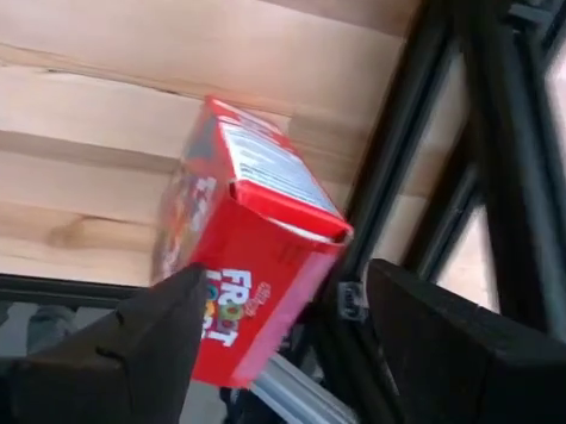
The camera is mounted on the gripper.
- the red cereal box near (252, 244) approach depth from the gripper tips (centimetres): 0.6
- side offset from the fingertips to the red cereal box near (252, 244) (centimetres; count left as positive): 0.9
